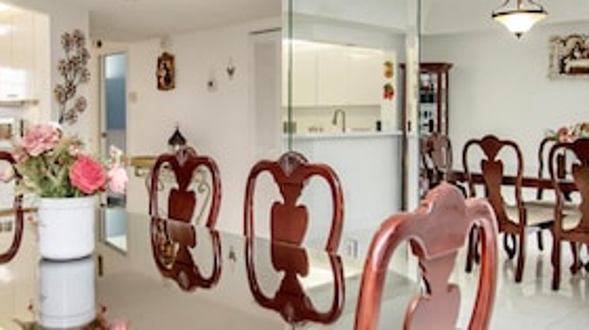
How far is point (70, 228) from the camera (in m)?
1.92
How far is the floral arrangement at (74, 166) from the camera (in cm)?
189.2
